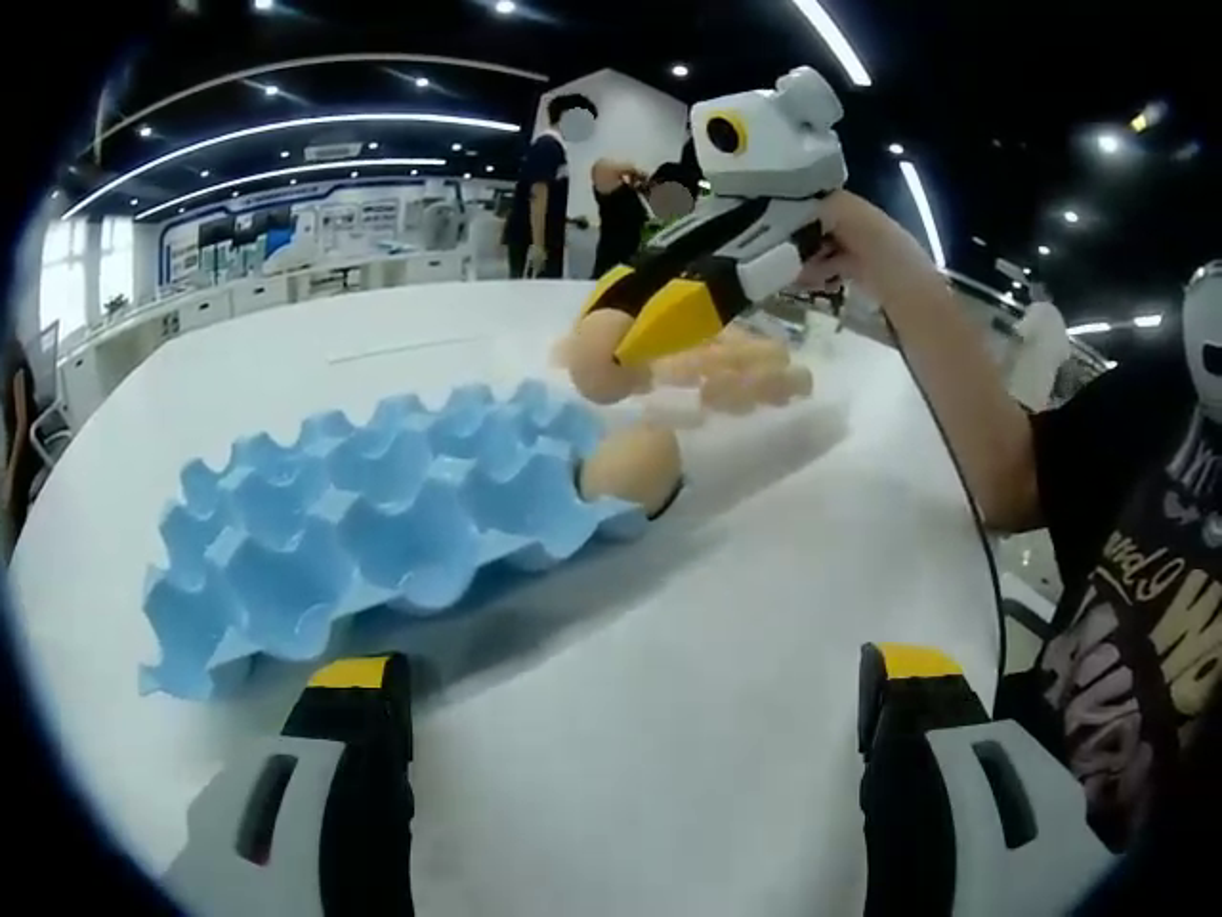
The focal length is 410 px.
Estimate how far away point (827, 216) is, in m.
0.17
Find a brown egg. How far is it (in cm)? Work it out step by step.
Position in the image: (634, 467)
Edges: (592, 455), (681, 476)
Size in the image = √((681 − 592)² + (476 − 455)²) = 91 px
Actual size ≈ 4.0 cm
Distance from the camera = focal length × actual size ÷ size in the image = 410 × 4.0 ÷ 91 = 18.0 cm
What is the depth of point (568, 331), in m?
0.54
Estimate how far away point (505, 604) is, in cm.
14.6
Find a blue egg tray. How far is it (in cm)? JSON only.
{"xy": [350, 520], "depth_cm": 11.7}
